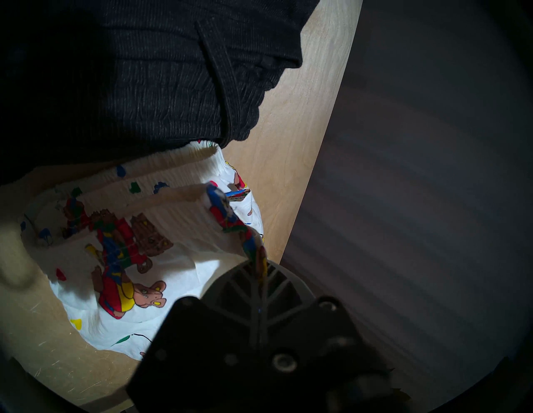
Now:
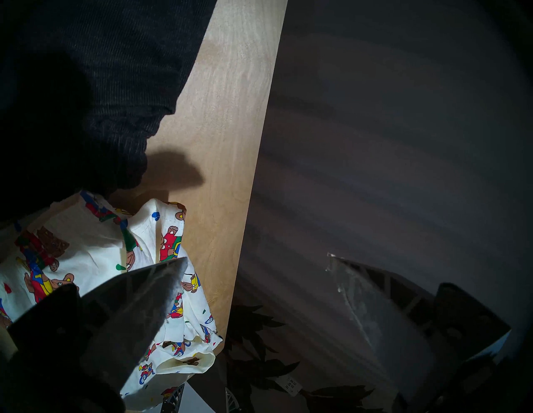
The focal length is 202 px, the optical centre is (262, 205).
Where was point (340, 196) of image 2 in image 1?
[382, 173]
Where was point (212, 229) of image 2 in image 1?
[280, 192]
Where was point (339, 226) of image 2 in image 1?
[378, 204]
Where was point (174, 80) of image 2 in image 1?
[298, 36]
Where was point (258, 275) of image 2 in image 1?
[288, 249]
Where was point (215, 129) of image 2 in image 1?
[303, 91]
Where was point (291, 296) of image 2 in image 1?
[321, 271]
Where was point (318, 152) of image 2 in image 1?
[362, 126]
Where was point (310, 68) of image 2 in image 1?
[358, 40]
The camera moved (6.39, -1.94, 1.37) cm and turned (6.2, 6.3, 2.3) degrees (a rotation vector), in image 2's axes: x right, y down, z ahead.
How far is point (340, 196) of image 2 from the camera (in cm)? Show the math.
Same point in image 1: (382, 173)
Lens distortion: too large to triangulate
Estimated depth ≈ 74.9 cm
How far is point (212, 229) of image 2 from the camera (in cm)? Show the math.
Same point in image 1: (280, 192)
Lens distortion: small
With the camera's turn undone = (280, 192) rotated by (-6.2, -6.3, -2.3) degrees = (258, 214)
Shift in x = 258 − 212 = 46 px
Pixels from centre = 258 − 262 = -4 px
Depth = (focal length × move right − pixels from centre × move ahead) / shift = (202 × 6.39 − (-4) × 1.37) / 46 = (1290.78 − (-5.48)) / 46 = 1296.26 / 46 = 28.2 cm
